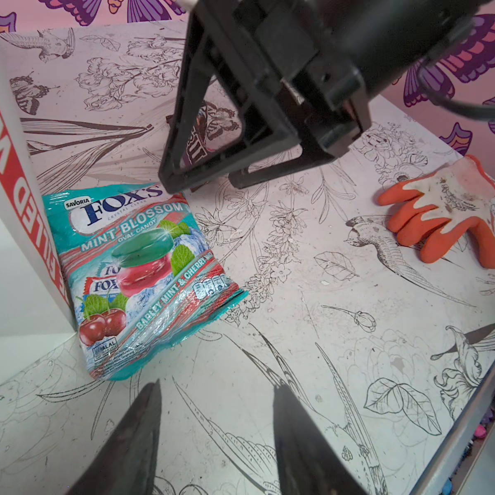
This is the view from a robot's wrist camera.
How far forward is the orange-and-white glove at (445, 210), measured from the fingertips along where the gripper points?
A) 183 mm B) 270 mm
B
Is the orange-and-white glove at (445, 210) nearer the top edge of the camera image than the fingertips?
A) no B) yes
B
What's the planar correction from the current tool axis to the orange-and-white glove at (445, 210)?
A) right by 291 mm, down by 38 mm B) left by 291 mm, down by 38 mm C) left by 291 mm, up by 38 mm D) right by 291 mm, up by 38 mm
A
